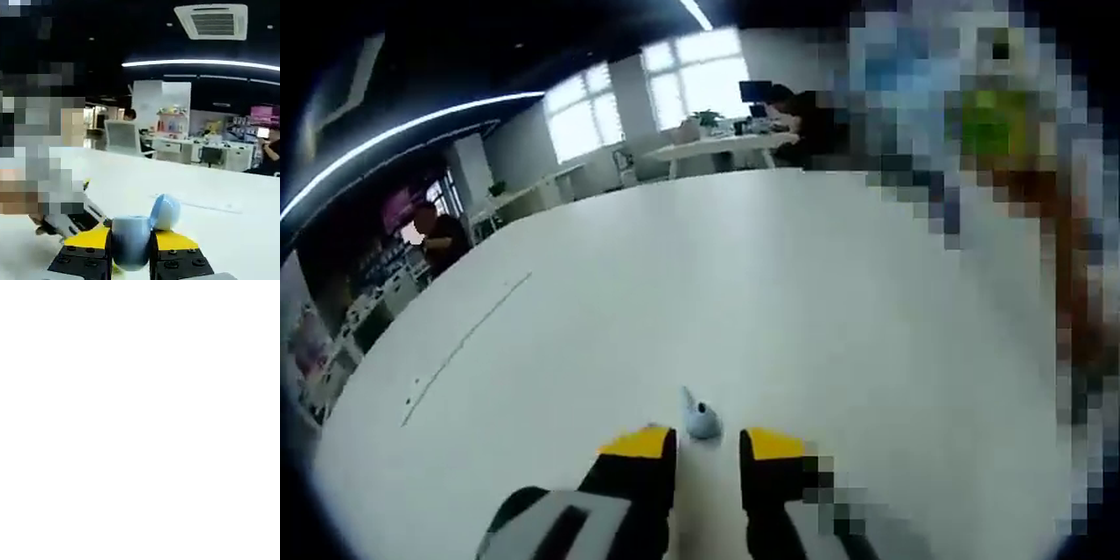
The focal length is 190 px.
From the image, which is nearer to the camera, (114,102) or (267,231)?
(267,231)

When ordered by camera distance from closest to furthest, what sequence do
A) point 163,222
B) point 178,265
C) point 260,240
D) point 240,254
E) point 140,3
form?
1. point 178,265
2. point 163,222
3. point 240,254
4. point 260,240
5. point 140,3

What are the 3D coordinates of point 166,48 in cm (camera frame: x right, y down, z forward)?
(55.1, -183.7, 340.8)

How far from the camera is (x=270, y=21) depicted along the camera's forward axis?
173.6 centimetres

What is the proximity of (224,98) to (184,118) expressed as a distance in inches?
91.68

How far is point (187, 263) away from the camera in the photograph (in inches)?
2.59

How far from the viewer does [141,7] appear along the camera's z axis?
2133 millimetres

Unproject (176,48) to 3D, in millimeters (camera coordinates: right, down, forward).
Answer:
(731, -1817, 3310)

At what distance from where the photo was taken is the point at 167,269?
0.063 meters

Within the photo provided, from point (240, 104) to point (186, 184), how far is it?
571.8cm

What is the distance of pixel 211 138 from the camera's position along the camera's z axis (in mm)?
3554

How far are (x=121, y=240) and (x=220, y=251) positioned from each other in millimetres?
291

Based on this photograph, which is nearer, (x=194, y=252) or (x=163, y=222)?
(x=194, y=252)

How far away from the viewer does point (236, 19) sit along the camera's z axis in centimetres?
177.4

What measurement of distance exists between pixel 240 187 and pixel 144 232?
74.7 cm

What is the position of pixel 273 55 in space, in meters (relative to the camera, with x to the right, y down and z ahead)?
(2.578, -1.636, 2.618)

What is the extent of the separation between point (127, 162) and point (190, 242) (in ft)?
3.212

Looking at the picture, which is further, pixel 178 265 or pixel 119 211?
pixel 119 211

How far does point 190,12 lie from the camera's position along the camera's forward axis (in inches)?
74.03

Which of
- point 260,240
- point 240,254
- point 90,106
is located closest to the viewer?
point 240,254

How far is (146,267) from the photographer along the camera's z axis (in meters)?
0.239

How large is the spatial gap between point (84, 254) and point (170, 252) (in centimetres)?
4.0

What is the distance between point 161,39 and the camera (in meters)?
3.017
